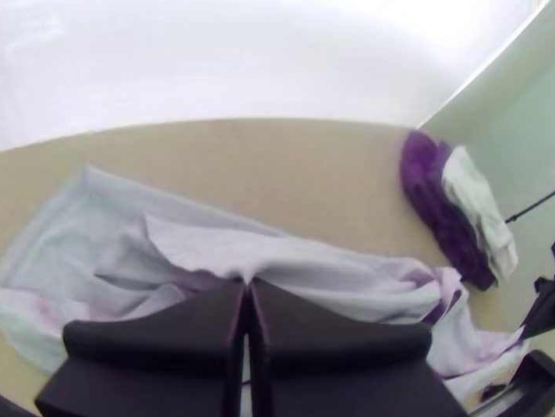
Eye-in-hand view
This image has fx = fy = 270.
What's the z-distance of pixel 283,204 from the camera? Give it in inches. 12.1 in, roughly.
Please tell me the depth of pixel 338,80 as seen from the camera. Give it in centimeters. Close to 52.1 cm.
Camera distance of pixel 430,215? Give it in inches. The depth is 16.2 in.
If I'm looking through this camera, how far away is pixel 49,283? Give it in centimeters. Maybe 16.0 cm.
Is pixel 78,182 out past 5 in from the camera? Yes.
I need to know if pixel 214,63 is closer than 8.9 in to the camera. No.
